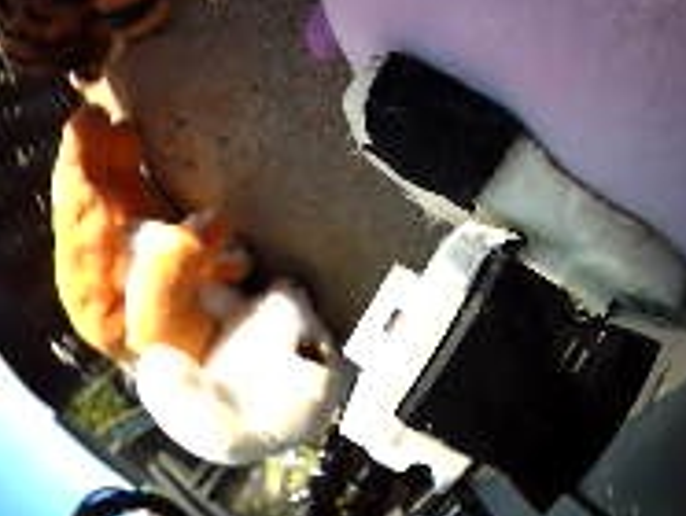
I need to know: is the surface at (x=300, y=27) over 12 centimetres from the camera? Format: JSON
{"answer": false}
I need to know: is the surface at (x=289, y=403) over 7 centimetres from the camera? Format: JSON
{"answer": true}
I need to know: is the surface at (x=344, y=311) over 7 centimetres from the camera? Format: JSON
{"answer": true}
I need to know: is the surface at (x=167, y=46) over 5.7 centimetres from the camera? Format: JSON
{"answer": true}
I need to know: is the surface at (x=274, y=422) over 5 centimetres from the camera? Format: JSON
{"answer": true}
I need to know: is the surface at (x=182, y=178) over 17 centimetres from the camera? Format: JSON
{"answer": false}
